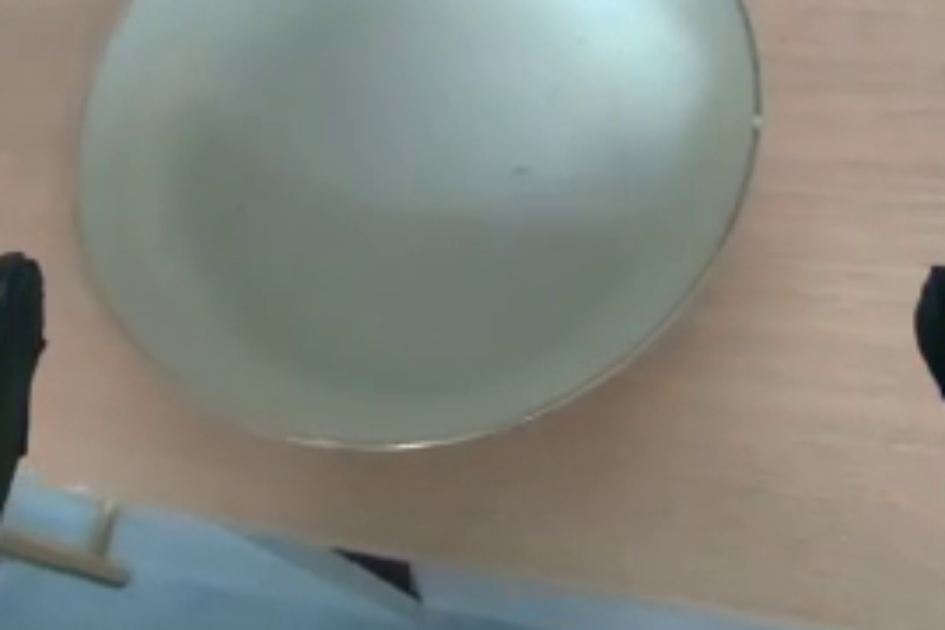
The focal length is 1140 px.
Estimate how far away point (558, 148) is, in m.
0.24
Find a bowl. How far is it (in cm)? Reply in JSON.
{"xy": [421, 117], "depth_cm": 24.9}
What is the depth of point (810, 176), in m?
0.23
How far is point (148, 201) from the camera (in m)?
0.25
